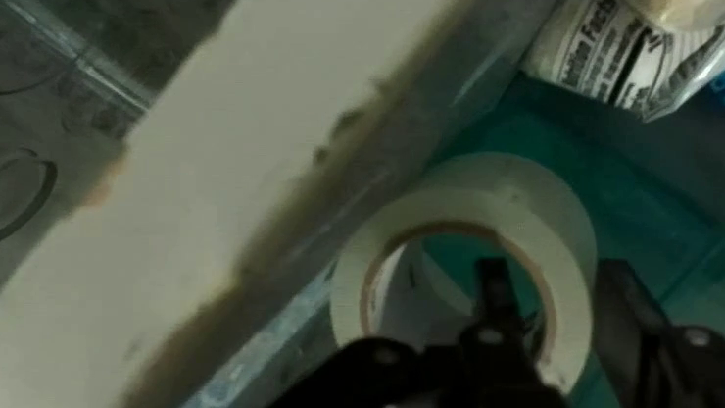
Question: Camera-to-spot at pixel x=655, y=378 range?
(A) 12 centimeters (B) 6 centimeters
Answer: (A)

Question: Need depth of the masking tape at pixel x=465, y=211 from the camera.
(A) 15 centimeters (B) 32 centimeters
Answer: (A)

Question: Which sits in front relative to the camera, the spot at pixel x=213, y=242 or the spot at pixel x=264, y=363?
(A) the spot at pixel x=264, y=363 (B) the spot at pixel x=213, y=242
Answer: (B)

Question: Say the depth of the spot at pixel x=659, y=319.
(A) 25 centimeters (B) 13 centimeters
Answer: (B)

Question: Need to know the nearer one: the spot at pixel x=239, y=379 or the spot at pixel x=407, y=320.
(A) the spot at pixel x=407, y=320 (B) the spot at pixel x=239, y=379
Answer: (B)

Question: I'd like to know the distance between the masking tape at pixel x=465, y=211 and the spot at pixel x=239, y=379.
(A) 6 centimeters (B) 13 centimeters
Answer: (A)

Question: Estimate the true distance between the spot at pixel x=620, y=130 and the spot at pixel x=659, y=319.
(A) 10 centimeters (B) 30 centimeters (C) 50 centimeters (D) 17 centimeters
Answer: (A)

